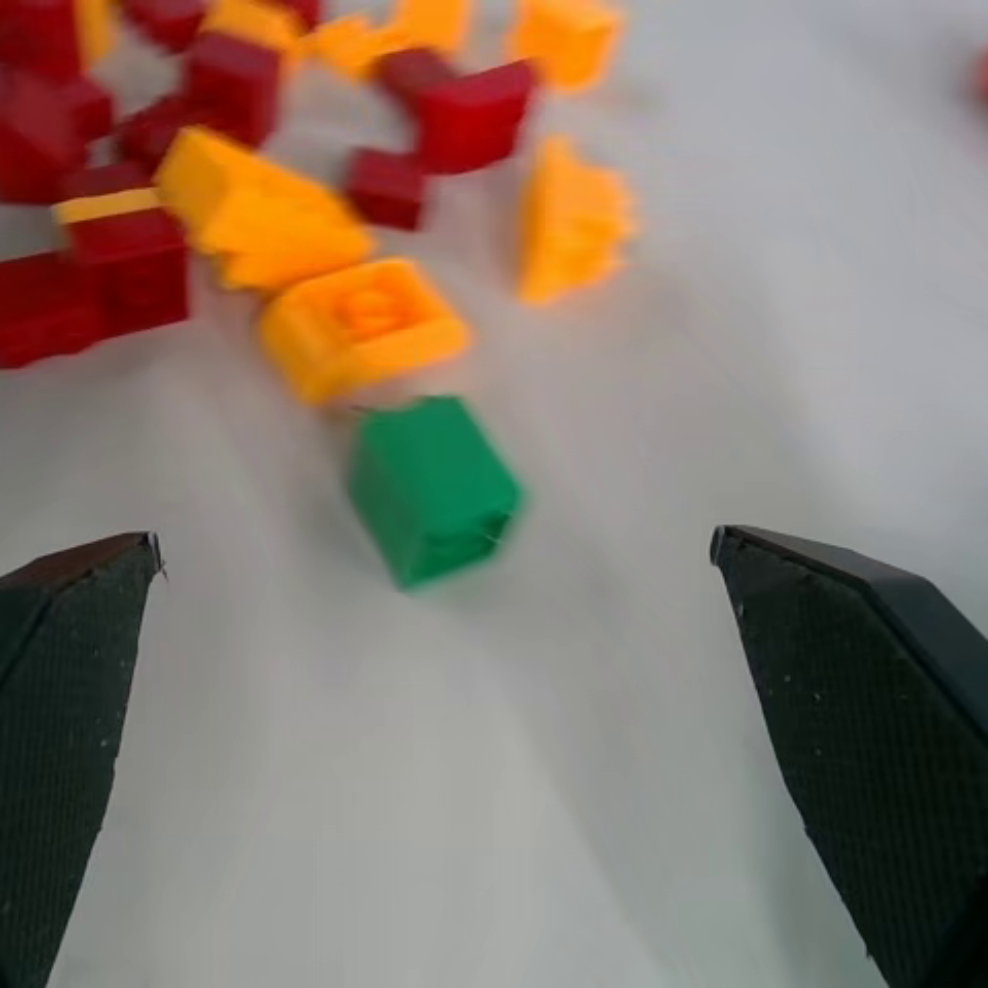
> Distance of the green block seen at (x=435, y=495) from the lens?
around 20.0 centimeters
> Jaw opening for the green block seen at (x=435, y=495)?
around 3.9 centimeters
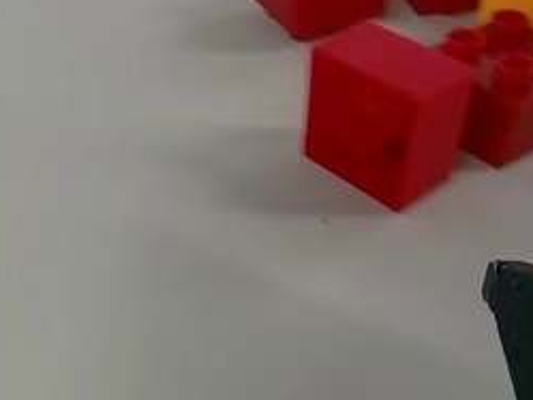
> Distance of the block seen at (x=388, y=97) from the lens?
around 18.4 centimeters
> Jaw opening for the block seen at (x=388, y=97)?
around 3.7 centimeters
